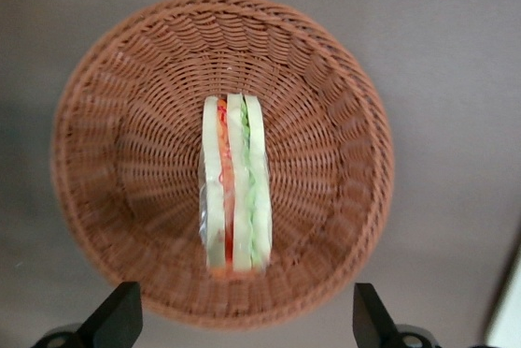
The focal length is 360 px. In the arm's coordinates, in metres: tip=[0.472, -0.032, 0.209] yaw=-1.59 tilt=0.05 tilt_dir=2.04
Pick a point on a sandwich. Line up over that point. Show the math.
Sandwich: pixel (235, 181)
Spot straight below the gripper: (265, 219)
Error right in the picture ~ -0.022 m
Error up in the picture ~ 0.026 m
Picture right, in the arm's axes = (cos(yaw), sin(yaw)) = (cos(-1.59), sin(-1.59)) = (-0.019, -1.000)
Picture up, in the arm's axes = (-sin(yaw), cos(yaw)) = (1.000, -0.019)
Move = error right * picture right + error up * picture up = -0.022 * (-0.019, -1.000) + 0.026 * (1.000, -0.019) = (0.026, 0.022) m
New position = tip + move = (0.472, -0.032) + (0.026, 0.022) = (0.498, -0.010) m
Distance to move = sqrt(0.026**2 + 0.022**2) = 0.034 m
Lined up before the move (within 0.02 m)? 0.034 >= 0.02, so no
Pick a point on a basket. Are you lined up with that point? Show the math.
Basket: pixel (349, 122)
Spot straight below the gripper: (265, 219)
Error right in the picture ~ 0.069 m
Error up in the picture ~ 0.065 m
Picture right, in the arm's axes = (cos(yaw), sin(yaw)) = (cos(-1.59), sin(-1.59)) = (-0.019, -1.000)
Picture up, in the arm's axes = (-sin(yaw), cos(yaw)) = (1.000, -0.019)
Move = error right * picture right + error up * picture up = 0.069 * (-0.019, -1.000) + 0.065 * (1.000, -0.019) = (0.064, -0.070) m
New position = tip + move = (0.472, -0.032) + (0.064, -0.070) = (0.536, -0.102) m
Distance to move = sqrt(0.064**2 + (-0.070)**2) = 0.095 m
Lined up (within 0.02 m)? 0.095 >= 0.02, so no
